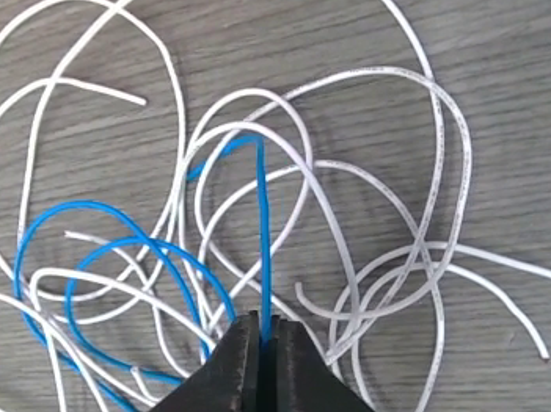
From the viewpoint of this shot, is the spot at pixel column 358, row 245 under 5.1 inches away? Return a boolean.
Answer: False
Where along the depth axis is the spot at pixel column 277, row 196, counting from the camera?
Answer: 17.5 centimeters
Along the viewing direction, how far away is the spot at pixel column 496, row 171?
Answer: 15.4 centimeters
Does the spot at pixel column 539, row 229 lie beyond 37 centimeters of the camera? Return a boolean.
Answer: False
